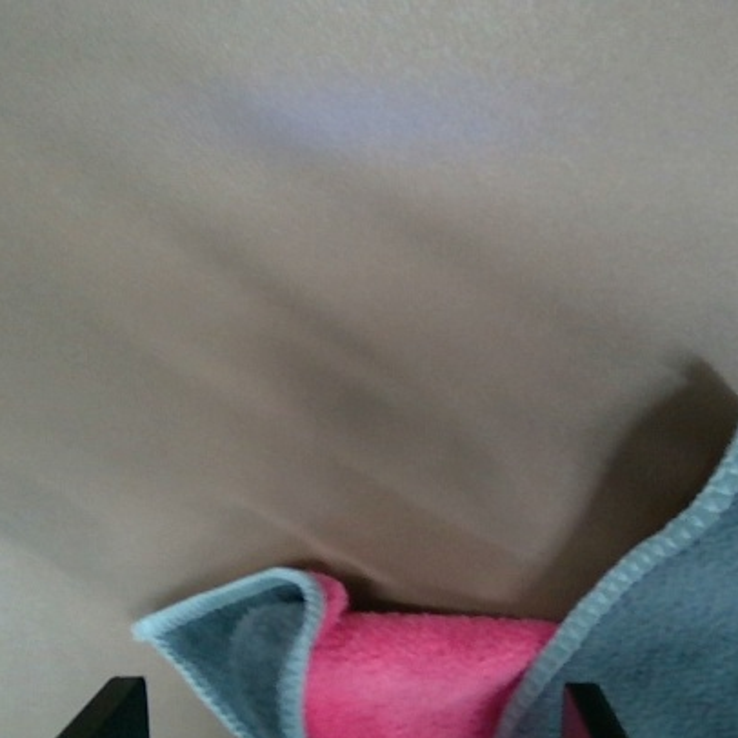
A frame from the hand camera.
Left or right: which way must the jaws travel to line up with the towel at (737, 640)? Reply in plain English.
right
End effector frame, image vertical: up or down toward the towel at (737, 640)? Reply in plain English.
Up in the wrist-cam view.
